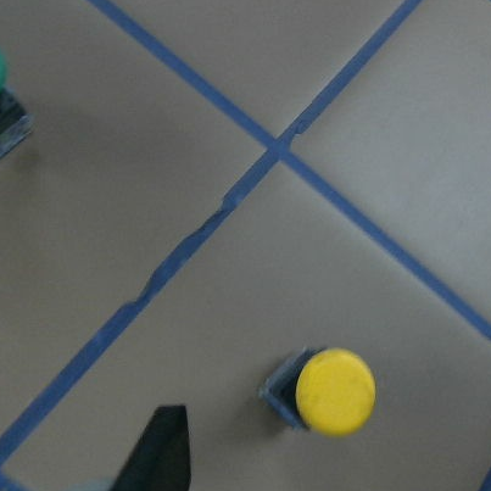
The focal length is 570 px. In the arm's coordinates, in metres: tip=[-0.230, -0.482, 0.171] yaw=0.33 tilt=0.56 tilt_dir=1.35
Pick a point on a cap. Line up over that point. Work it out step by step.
Cap: at (334, 388)
Going straight down, the gripper lands at: (240, 424)
Error right in the picture ≈ 0.030 m
Error up in the picture ≈ 0.015 m
Picture right, in the arm's axes = (cos(yaw), sin(yaw)) = (cos(0.33), sin(0.33)) = (0.946, 0.324)
Picture up, in the arm's axes = (-sin(yaw), cos(yaw)) = (-0.324, 0.946)
Move = error right · picture right + error up · picture up = 0.030 · (0.946, 0.324) + 0.015 · (-0.324, 0.946) = (0.024, 0.024) m
Target = tip + move = (-0.230, -0.482) + (0.024, 0.024) = (-0.206, -0.458) m
Distance to move = √(0.024² + 0.024²) = 0.034 m
Lined up already (within 0.02 m)? 0.034 ≥ 0.02, so no
